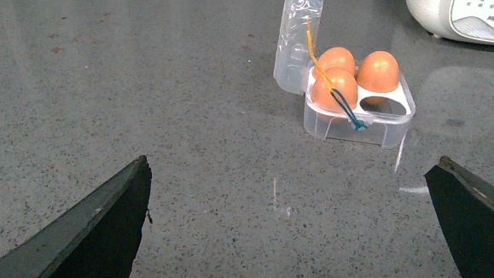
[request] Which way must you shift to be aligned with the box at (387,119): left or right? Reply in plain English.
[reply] The box at (387,119)? right.
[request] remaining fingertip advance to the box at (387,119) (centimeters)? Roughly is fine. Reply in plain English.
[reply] About 17 cm along the axis.
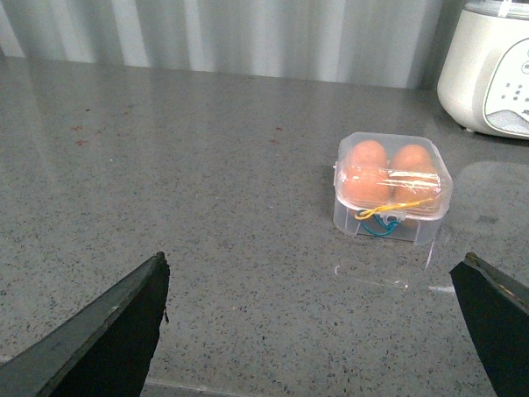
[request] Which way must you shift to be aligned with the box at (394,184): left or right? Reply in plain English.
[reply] The box at (394,184)? right.
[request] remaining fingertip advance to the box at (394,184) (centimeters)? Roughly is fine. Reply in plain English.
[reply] About 18 cm along the axis.
